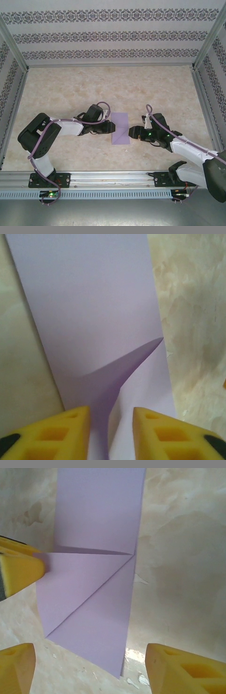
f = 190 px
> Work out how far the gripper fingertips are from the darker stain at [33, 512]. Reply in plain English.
Distance from the fingertips to the darker stain at [33, 512]: 19.5 centimetres.
